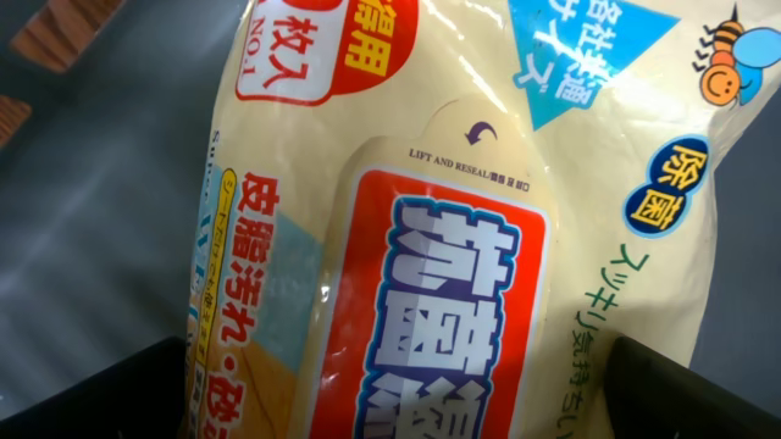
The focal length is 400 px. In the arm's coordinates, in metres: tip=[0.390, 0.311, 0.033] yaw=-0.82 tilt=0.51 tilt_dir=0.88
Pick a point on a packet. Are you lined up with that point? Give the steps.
Packet: at (470, 146)
Going straight down, the gripper lands at: (387, 361)
Offset right in the picture ≈ 0.016 m
Offset up in the picture ≈ 0.045 m
Picture right, in the arm's axes = (cos(yaw), sin(yaw)) = (cos(-0.82), sin(-0.82)) = (0.682, -0.731)
Picture up, in the arm's axes = (-sin(yaw), cos(yaw)) = (0.731, 0.682)
Move = offset right × picture right + offset up × picture up = 0.016 × (0.682, -0.731) + 0.045 × (0.731, 0.682) = (0.044, 0.019) m
New position = tip + move = (0.390, 0.311) + (0.044, 0.019) = (0.434, 0.330) m
Distance to move = √(0.044² + 0.019²) = 0.048 m
Lined up (within 0.02 m)? 0.048 ≥ 0.02, so no
